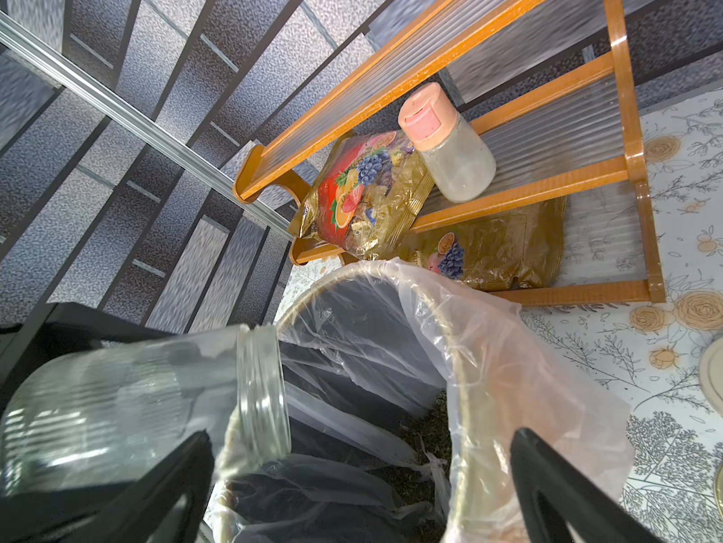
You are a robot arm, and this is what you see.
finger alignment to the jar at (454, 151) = 9.5 cm right; 5.4 cm up
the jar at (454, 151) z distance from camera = 30.5 cm
